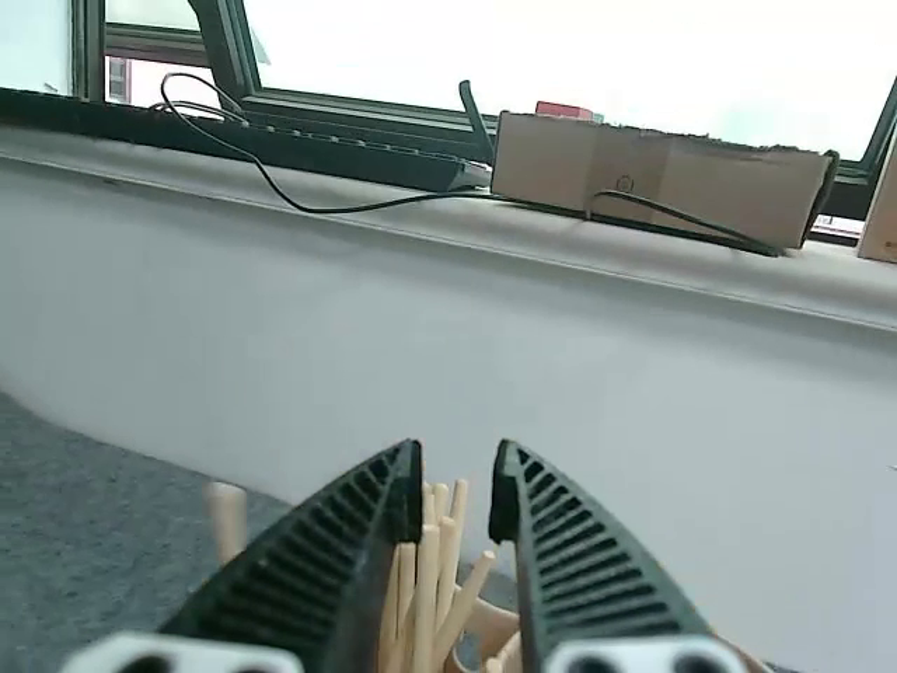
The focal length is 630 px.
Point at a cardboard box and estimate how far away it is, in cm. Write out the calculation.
Location: (764, 192)
Opposite edges: (496, 159), (822, 202)
Size in the image = sqrt((822 - 496)^2 + (202 - 159)^2) = 329 px
True size ≈ 17.3 cm
Distance = focal length * true size / size in the image = 630 * 17.3 / 329 = 33.1 cm
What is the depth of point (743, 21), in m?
0.645
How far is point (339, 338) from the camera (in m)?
0.465
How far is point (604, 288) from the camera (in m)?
0.390
